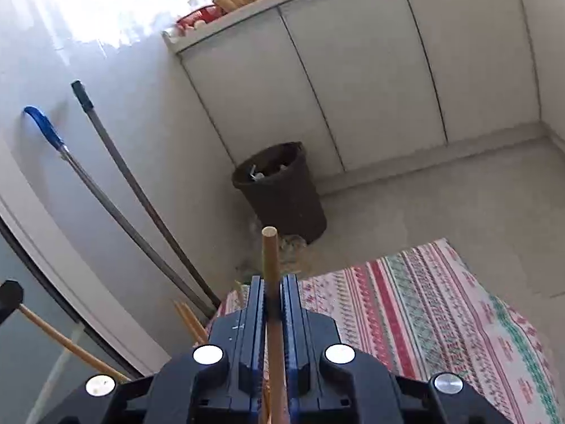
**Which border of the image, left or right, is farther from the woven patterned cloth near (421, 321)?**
Left

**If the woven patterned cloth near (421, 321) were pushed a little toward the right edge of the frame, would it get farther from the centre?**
Yes

